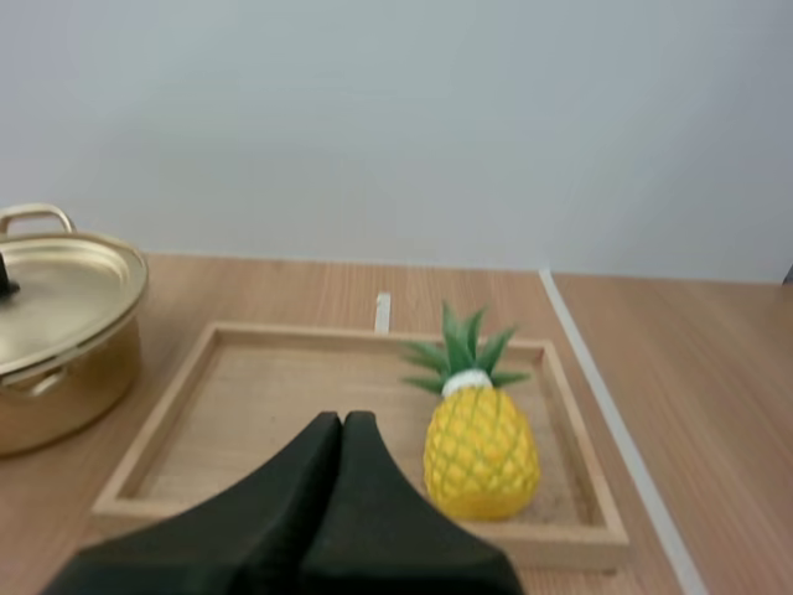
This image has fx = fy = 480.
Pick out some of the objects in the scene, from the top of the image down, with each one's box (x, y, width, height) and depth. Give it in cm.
1. gold metal pot: [0, 205, 147, 250]; 29.2 cm
2. yellow toy pineapple: [405, 304, 135, 217]; 22.0 cm
3. wooden tray: [93, 324, 535, 246]; 32.3 cm

